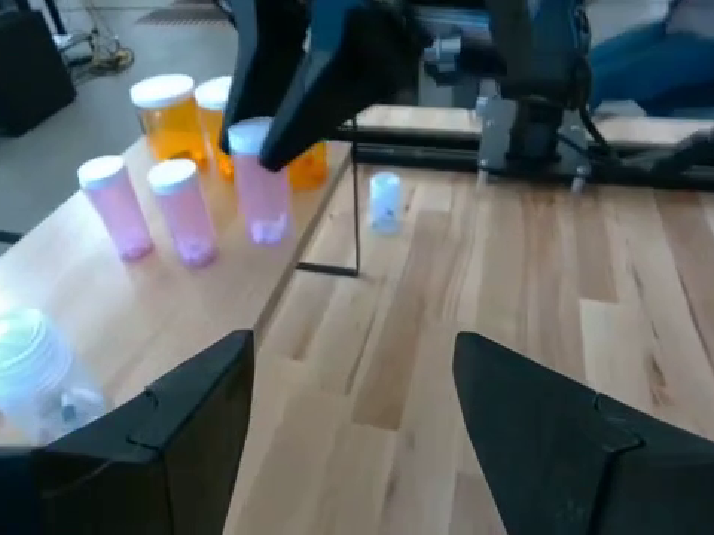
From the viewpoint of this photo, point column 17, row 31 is 270.6 centimeters away.
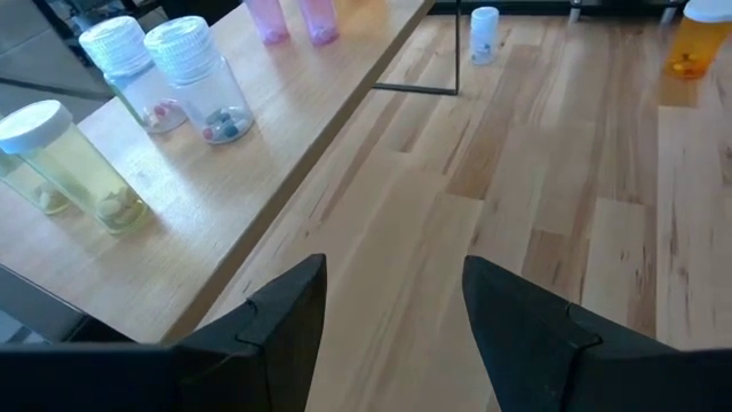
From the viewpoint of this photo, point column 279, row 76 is 25.8 centimeters away.
